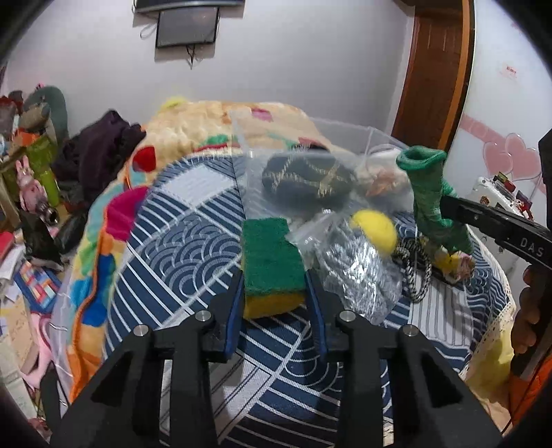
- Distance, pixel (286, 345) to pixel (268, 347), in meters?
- 0.011 m
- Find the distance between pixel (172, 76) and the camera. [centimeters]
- 104.4 cm
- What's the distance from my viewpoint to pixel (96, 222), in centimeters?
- 36.6 cm
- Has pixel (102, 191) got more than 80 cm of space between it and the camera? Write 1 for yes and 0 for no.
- 0
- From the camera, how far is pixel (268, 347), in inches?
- 4.5 in
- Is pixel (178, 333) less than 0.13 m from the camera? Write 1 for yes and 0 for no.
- 1
